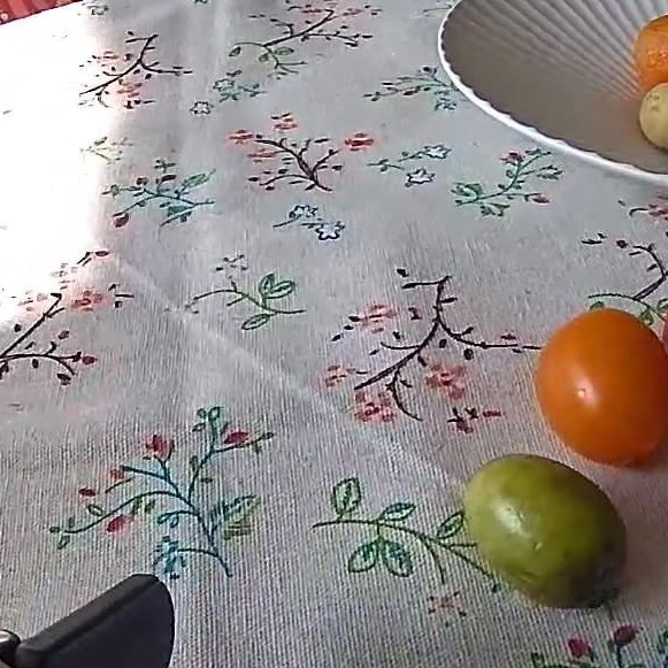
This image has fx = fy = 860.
**Question:** Tell me how wide the green fruit at <546, 530> is.
**Answer:** 1.0 inches

**Question:** What's the camera depth reading for the orange tomato at <604, 375>?
**Answer:** 7.6 inches

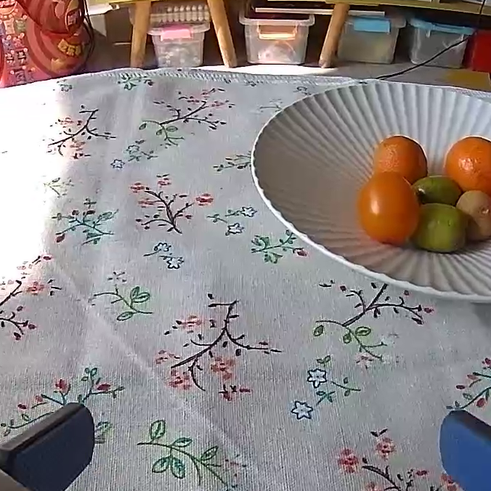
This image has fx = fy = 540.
**Question:** Tell me how wide the orange tomato at <386, 205> is.
**Answer:** 1.3 inches

**Question:** What's the camera depth reading for the white ribbed plate at <314, 152>?
**Answer:** 12.9 inches

